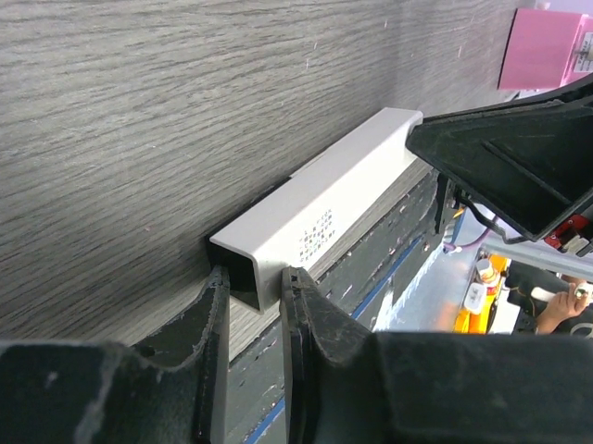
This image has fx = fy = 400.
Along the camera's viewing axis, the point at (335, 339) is 3.1 in out.
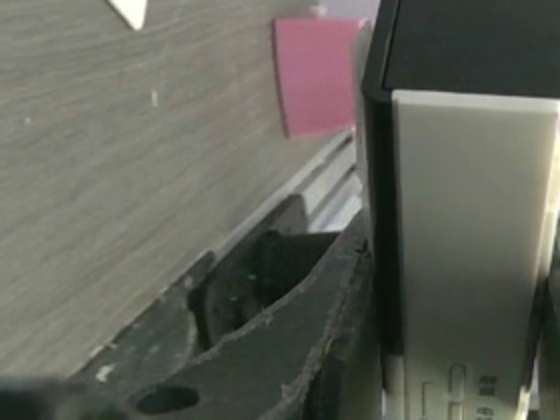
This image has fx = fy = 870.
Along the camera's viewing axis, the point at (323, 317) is 3.9 in out.
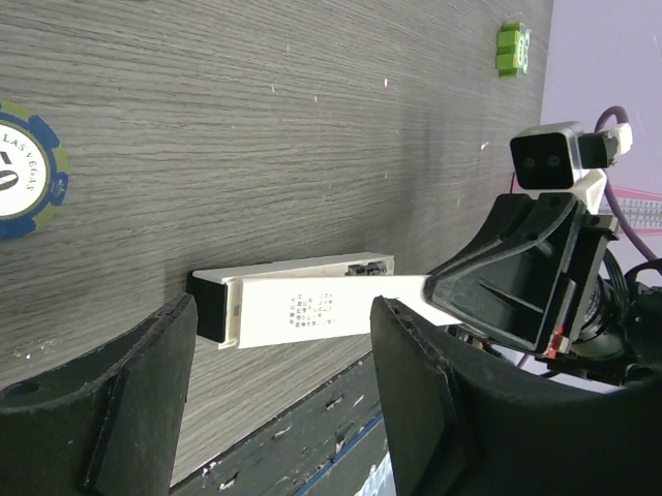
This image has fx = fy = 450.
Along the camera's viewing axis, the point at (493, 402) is 2.5 in out.
